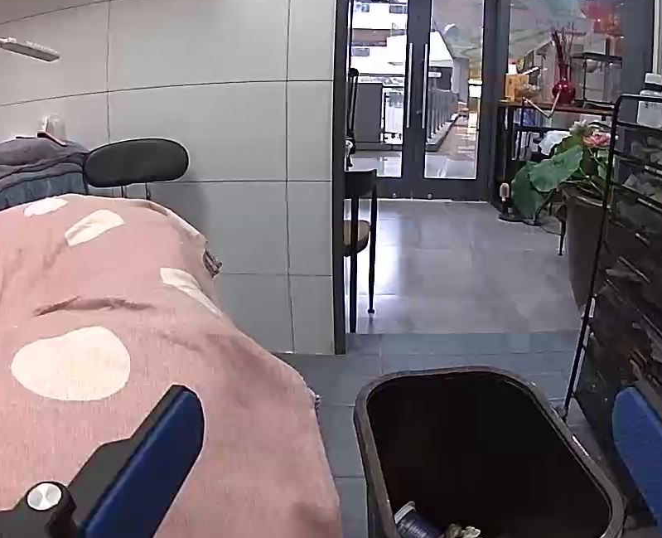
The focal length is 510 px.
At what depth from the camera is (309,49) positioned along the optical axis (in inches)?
53.85

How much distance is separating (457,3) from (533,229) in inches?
83.66

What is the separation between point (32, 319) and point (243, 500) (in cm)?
20.2

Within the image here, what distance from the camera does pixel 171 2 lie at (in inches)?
52.87

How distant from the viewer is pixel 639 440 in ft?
0.304

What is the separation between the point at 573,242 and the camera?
2076mm

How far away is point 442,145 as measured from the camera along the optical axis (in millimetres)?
4448

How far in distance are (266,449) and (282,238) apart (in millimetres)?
1322

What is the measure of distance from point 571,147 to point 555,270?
898mm

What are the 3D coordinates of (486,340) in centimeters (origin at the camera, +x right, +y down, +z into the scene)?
(55.3, 25.9, 175.7)

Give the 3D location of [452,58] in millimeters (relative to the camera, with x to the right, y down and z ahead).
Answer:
(1040, -1870, 4160)

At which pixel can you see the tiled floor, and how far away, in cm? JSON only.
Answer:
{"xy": [458, 275], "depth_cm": 280.2}

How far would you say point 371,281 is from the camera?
7.767 feet

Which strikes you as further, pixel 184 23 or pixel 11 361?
pixel 184 23

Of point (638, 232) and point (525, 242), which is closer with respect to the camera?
point (638, 232)

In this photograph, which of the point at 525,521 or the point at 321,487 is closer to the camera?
the point at 321,487

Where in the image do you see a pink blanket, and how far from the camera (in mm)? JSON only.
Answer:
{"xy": [78, 358], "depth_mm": 246}

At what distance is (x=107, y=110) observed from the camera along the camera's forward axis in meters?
1.464

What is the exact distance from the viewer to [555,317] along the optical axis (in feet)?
7.294
